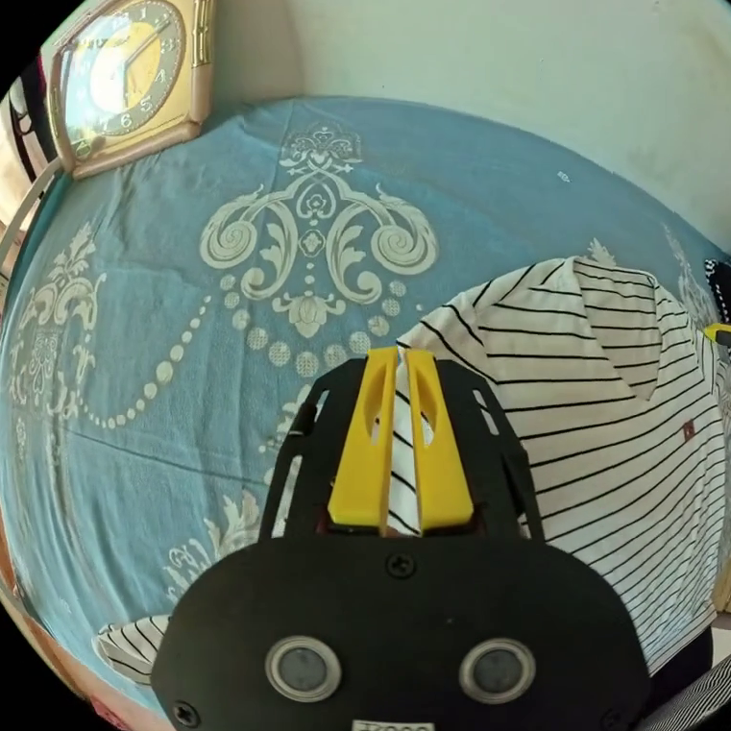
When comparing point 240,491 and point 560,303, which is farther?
point 560,303

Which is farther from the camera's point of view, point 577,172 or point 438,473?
point 577,172

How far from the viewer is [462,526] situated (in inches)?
2.33

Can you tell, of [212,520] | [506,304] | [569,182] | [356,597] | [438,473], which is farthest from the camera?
[569,182]

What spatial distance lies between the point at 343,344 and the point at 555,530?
0.251m

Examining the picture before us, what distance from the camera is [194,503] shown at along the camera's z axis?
180mm

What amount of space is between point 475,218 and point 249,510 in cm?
35.6

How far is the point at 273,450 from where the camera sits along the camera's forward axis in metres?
0.196

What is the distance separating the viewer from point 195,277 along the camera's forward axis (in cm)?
23.0

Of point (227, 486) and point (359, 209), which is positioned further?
point (359, 209)

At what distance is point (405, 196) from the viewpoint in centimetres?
26.1

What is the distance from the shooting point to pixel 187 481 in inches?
7.27

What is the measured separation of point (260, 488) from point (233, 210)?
0.898 feet

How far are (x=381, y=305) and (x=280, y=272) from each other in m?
0.098

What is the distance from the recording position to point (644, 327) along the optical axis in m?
0.231

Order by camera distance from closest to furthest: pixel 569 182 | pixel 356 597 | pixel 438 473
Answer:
pixel 356 597 → pixel 438 473 → pixel 569 182

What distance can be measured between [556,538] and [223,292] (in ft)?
1.235

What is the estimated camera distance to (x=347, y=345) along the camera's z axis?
21.9 centimetres

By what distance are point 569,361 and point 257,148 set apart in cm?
45.3

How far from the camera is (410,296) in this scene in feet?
0.760

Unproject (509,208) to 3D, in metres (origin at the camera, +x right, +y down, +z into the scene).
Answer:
(0.171, -0.194, 0.266)

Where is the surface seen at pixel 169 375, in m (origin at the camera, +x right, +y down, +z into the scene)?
(-0.174, 0.009, 0.206)

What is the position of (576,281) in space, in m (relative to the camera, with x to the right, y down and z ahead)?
(0.229, -0.093, 0.228)
